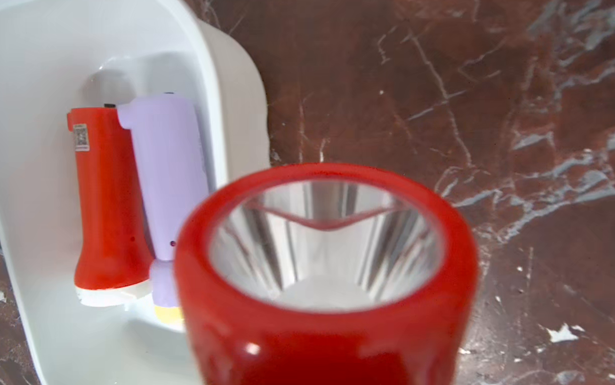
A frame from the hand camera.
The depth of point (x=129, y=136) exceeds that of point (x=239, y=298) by 0.16m.
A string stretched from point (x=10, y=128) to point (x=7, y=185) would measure 0.03m.
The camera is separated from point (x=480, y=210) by 0.17m.
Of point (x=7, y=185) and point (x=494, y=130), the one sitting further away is point (x=7, y=185).
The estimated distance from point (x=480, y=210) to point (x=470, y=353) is 0.08m.
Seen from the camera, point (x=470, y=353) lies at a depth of 0.18m.
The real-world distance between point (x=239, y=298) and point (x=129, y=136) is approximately 0.20m.
